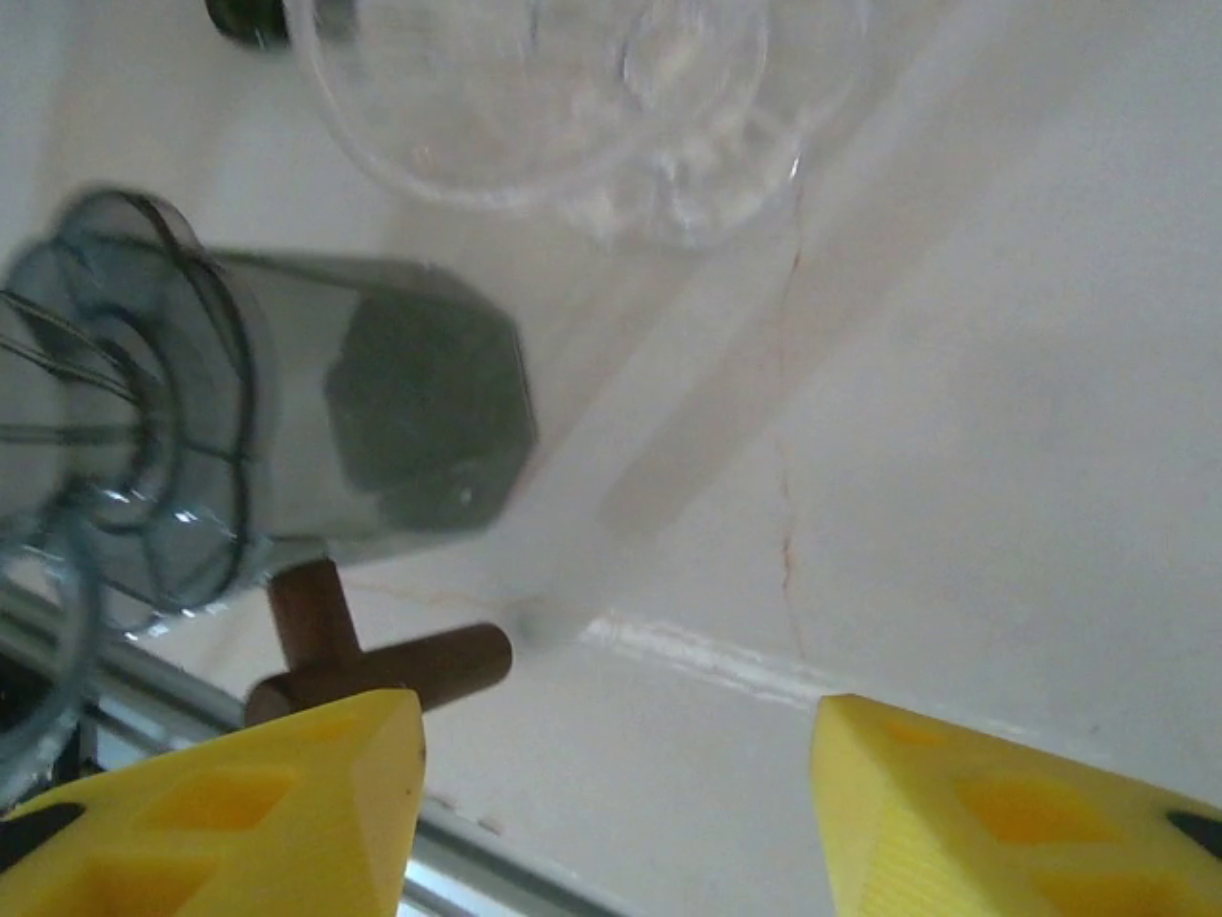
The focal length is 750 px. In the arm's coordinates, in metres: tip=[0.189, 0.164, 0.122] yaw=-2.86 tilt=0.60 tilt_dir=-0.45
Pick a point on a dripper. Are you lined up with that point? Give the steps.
Dripper: at (115, 411)
Spot straight below the gripper: (814, 560)
Offset right in the image ~ -0.120 m
Offset up in the image ~ 0.039 m
Image right, in the arm's axes = (cos(yaw), sin(yaw)) = (cos(-2.86), sin(-2.86)) = (-0.961, -0.278)
Image up, in the arm's axes = (-sin(yaw), cos(yaw)) = (0.278, -0.961)
Move = offset right * image right + offset up * image up = -0.120 * (-0.961, -0.278) + 0.039 * (0.278, -0.961) = (0.126, -0.004) m
Goal = tip + move = (0.189, 0.164) + (0.126, -0.004) = (0.315, 0.160) m
Length of the move = sqrt(0.126**2 + (-0.004)**2) = 0.126 m
Lined up (within 0.02 m)? 0.126 >= 0.02, so no
